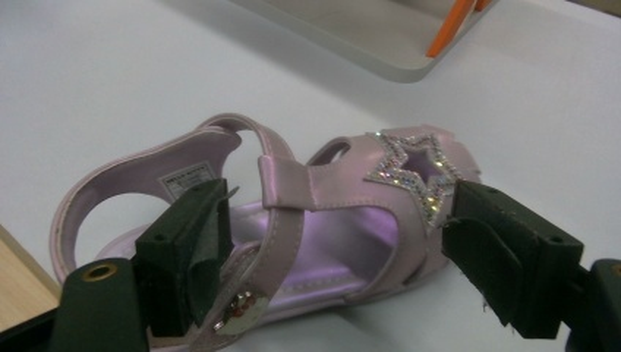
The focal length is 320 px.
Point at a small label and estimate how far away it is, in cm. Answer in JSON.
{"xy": [191, 176], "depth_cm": 11.1}
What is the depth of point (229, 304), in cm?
8.8
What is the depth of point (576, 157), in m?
0.211
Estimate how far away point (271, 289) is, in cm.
10.1
